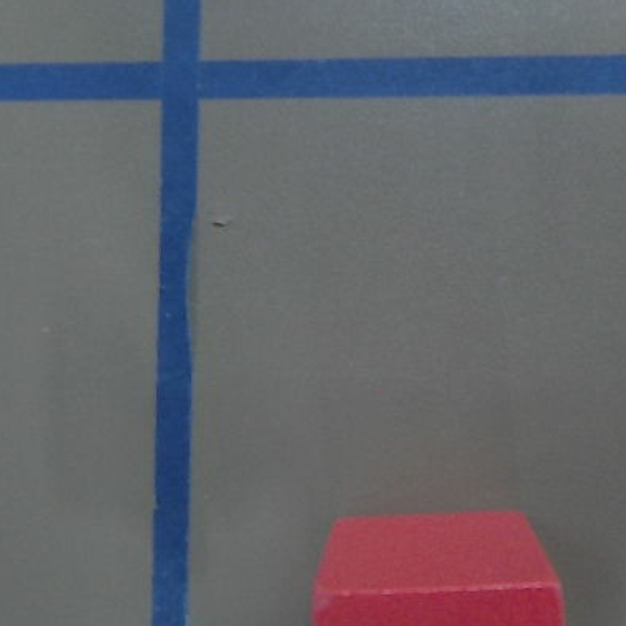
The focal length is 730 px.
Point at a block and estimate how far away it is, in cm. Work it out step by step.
Pixel: (440, 607)
Edge pixels: (313, 607), (561, 607)
Size in the image = 561 - 313 = 248 px
True size ≈ 4.8 cm
Distance = focal length * true size / size in the image = 730 * 4.8 / 248 = 14.1 cm
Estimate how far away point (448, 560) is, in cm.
15.6
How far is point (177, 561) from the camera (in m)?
0.201
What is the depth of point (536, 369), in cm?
19.2
